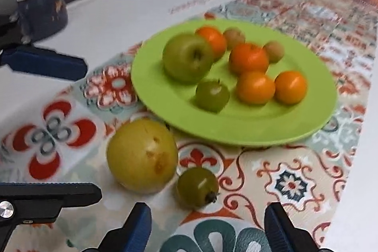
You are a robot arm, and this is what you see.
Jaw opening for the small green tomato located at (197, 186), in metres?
That'd be about 0.030 m.
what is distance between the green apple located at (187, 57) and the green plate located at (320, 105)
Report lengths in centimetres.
My estimate is 13.2 cm.
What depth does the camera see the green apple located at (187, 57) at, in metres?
The camera is 0.212 m from the green apple located at (187, 57).
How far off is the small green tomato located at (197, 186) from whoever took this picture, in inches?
6.0 in from the camera.
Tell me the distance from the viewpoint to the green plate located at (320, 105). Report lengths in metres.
Around 0.215 m.
